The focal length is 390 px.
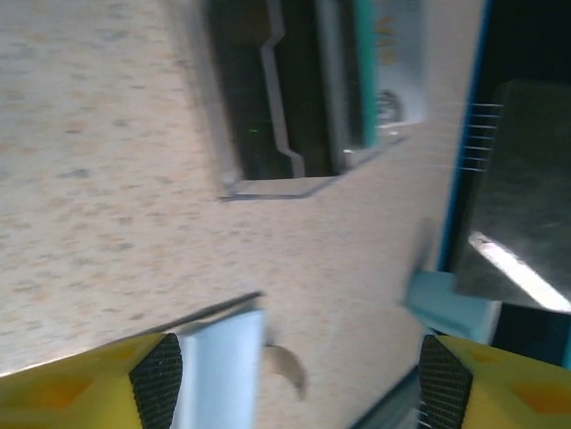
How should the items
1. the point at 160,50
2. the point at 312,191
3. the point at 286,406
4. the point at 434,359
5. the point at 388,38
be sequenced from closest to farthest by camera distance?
the point at 434,359, the point at 160,50, the point at 388,38, the point at 312,191, the point at 286,406

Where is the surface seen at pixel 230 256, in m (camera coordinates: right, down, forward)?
(-0.032, 0.025, 0.236)

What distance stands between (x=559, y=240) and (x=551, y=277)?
1.5 centimetres

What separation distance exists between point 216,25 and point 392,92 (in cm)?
11.1

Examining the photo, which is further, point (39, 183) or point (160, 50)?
point (160, 50)

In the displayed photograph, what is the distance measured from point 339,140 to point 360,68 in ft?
0.146

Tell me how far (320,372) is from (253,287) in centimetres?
15.1

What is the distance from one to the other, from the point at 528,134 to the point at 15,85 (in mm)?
178

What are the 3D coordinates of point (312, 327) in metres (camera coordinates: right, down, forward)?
(0.023, 0.095, 0.333)

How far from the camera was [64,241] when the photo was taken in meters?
0.156

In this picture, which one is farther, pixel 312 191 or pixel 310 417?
pixel 310 417

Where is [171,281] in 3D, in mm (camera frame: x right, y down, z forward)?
(-58, 34, 203)

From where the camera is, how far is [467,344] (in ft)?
0.265

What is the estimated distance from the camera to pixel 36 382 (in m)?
0.068

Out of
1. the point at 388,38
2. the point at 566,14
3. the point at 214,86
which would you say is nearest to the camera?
the point at 214,86

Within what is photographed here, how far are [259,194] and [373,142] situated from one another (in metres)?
0.076

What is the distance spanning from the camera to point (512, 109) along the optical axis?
0.441 ft

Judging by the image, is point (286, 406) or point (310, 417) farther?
point (310, 417)

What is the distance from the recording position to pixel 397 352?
1.790 feet

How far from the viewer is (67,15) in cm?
14.2

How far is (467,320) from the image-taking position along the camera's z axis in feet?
1.528

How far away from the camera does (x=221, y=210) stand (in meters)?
0.223

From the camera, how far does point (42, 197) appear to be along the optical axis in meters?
0.147
